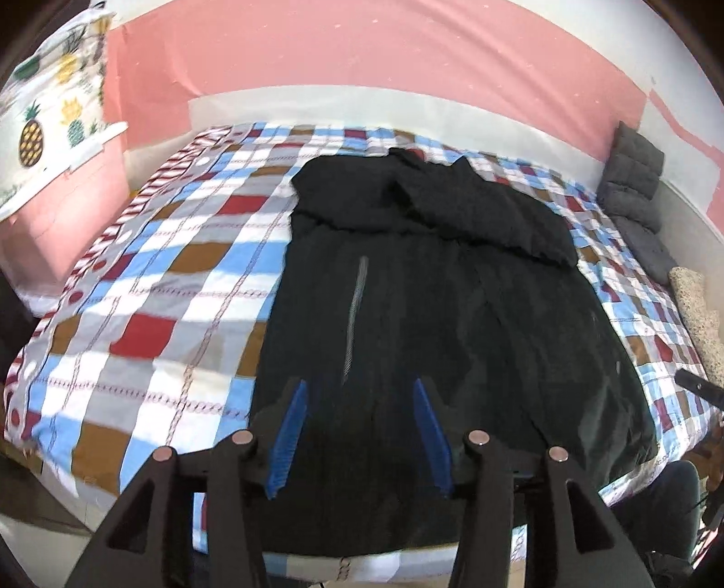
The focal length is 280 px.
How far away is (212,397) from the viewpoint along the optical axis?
20.0cm

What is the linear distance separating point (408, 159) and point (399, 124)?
0.336 meters

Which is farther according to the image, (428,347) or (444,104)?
(444,104)

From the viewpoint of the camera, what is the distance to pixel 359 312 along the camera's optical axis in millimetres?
252

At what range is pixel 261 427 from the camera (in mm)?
78

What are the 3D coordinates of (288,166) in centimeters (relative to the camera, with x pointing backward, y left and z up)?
(-54.6, 15.7, 27.6)

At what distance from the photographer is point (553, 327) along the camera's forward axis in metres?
0.262

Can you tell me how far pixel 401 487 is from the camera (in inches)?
6.03

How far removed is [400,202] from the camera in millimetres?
389

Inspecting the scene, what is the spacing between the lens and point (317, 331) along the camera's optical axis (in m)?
0.230

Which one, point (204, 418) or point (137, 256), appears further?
point (137, 256)

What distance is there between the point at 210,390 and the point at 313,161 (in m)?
0.397

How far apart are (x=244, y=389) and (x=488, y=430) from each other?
204 millimetres

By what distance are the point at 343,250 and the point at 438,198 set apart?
186 mm

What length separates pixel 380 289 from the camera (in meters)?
0.275

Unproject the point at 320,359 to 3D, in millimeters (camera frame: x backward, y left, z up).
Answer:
(-212, 32, -51)
